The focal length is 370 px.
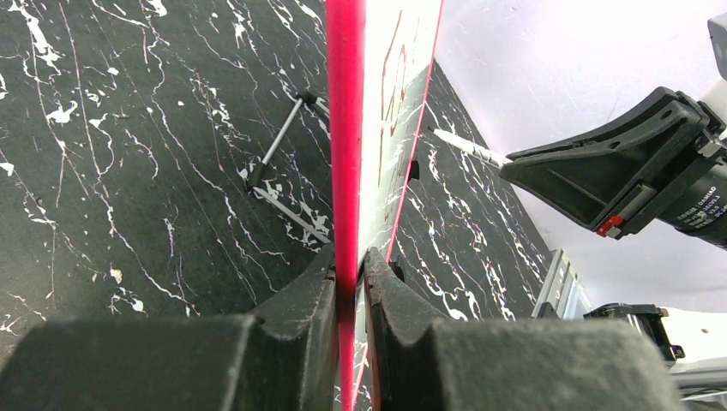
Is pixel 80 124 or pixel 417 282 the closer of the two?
pixel 80 124

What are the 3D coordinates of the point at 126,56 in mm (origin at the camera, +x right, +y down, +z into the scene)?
(-175, -115, 277)

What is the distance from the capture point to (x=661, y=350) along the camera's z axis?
1.339ft

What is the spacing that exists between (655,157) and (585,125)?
18.49 inches

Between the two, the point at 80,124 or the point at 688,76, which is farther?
the point at 688,76

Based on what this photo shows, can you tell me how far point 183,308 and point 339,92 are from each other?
216 mm

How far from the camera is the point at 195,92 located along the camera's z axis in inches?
12.08

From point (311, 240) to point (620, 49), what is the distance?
602mm

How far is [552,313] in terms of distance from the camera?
23.56 inches

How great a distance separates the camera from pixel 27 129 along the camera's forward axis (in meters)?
0.216

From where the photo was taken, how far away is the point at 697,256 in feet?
2.066

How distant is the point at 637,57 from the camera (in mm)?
579

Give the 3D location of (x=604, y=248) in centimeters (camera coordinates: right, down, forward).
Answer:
(47.6, 7.6, 70.4)

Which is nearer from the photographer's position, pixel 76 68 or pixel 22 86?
pixel 22 86

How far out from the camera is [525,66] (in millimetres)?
668

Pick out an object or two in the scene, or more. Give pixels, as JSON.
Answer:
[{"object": "wire stand", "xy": [281, 137]}]

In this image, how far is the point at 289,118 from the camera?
1.188ft

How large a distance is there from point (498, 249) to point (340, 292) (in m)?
0.511
